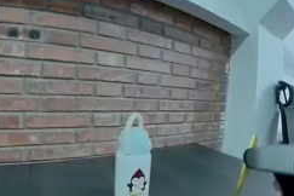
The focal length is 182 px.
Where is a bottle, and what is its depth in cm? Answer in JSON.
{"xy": [133, 162], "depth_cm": 39.3}
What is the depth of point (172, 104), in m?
0.866
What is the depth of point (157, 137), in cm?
84.2
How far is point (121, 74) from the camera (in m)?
0.712
